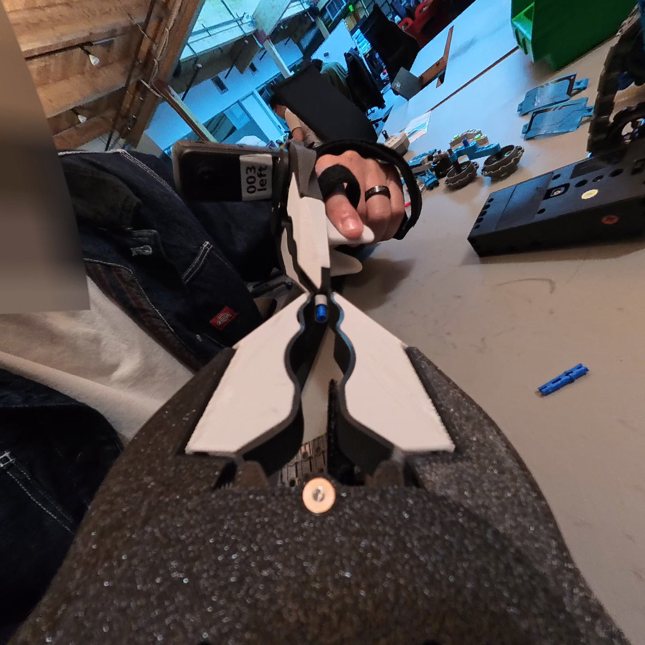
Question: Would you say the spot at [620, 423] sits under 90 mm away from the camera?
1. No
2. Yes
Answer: 1

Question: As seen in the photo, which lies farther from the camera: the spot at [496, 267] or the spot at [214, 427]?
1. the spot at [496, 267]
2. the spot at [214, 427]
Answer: 1

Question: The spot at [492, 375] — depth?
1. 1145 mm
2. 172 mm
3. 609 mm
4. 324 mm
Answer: 2

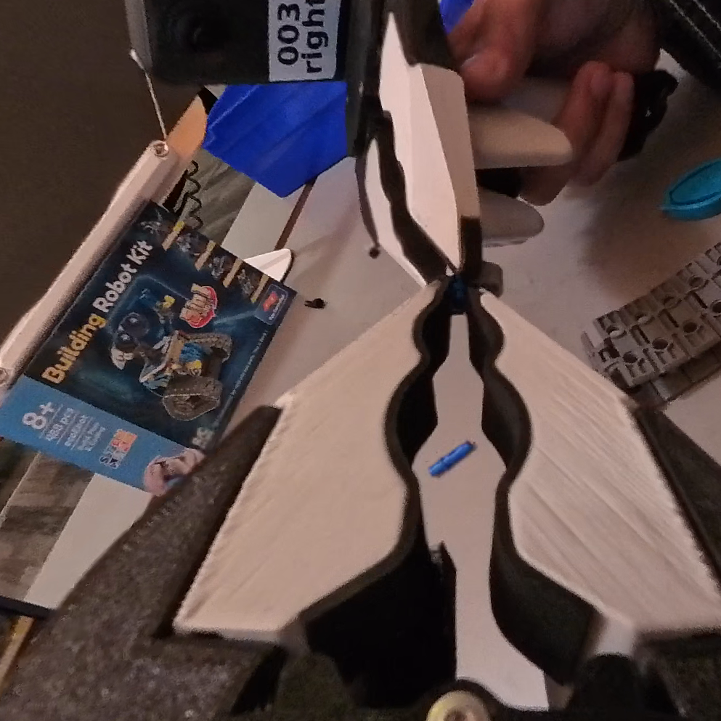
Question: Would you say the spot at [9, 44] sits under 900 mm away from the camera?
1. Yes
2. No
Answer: 1

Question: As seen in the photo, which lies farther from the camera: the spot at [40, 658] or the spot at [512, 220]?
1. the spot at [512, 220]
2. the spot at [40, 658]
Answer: 1

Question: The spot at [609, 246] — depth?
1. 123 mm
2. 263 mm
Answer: 2

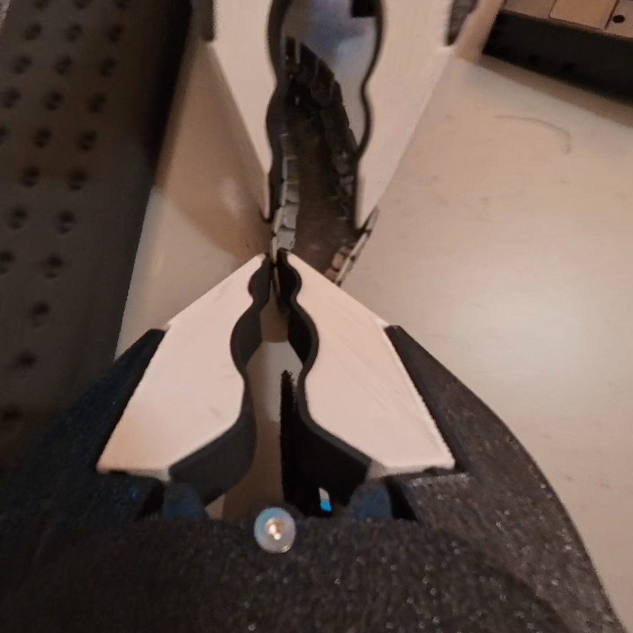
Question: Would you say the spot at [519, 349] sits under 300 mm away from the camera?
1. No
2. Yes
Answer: 2

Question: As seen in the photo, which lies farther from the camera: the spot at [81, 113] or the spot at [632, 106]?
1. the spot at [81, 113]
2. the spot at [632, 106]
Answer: 2

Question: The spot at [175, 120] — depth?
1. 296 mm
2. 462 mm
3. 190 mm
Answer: 3

